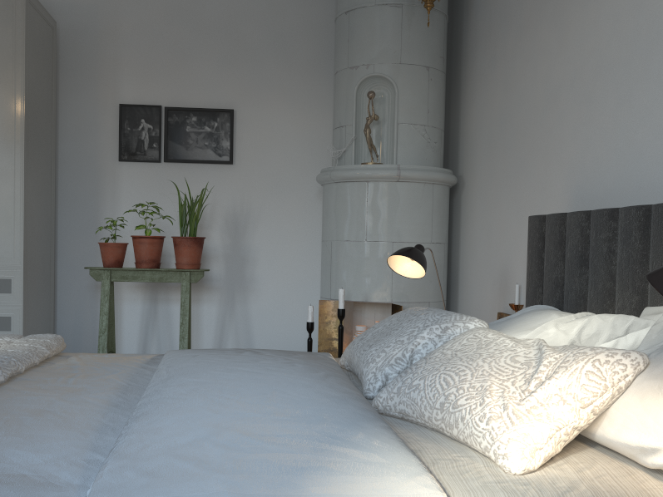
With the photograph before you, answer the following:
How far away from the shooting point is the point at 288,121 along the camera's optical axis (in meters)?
4.54

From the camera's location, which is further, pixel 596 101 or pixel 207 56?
pixel 207 56

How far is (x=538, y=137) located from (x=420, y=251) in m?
0.75

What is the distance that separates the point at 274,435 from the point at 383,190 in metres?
2.64

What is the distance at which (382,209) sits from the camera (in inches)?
151

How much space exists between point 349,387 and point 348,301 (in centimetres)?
216

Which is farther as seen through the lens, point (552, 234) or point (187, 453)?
point (552, 234)

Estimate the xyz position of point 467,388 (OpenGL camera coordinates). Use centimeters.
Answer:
(27, -28, -146)

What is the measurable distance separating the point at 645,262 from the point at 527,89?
1.47m

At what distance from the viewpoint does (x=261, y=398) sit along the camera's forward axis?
1492mm

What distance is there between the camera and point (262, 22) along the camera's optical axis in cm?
452

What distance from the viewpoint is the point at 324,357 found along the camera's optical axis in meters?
2.28

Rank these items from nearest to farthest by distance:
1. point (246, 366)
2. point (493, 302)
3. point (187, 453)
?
point (187, 453) < point (246, 366) < point (493, 302)

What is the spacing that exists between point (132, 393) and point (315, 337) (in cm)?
283

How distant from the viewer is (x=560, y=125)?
2.91 metres

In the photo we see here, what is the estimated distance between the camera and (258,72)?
14.8 ft

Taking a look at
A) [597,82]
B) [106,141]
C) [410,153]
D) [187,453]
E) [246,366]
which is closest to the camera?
[187,453]

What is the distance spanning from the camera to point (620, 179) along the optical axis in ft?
8.00

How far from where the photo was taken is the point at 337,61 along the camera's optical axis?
4.10 metres

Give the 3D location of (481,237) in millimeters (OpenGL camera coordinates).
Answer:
(765, 56, -3813)

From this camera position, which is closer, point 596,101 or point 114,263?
point 596,101

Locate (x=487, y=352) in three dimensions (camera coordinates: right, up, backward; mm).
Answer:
(335, -224, -1589)

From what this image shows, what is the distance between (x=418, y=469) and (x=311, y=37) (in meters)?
3.74
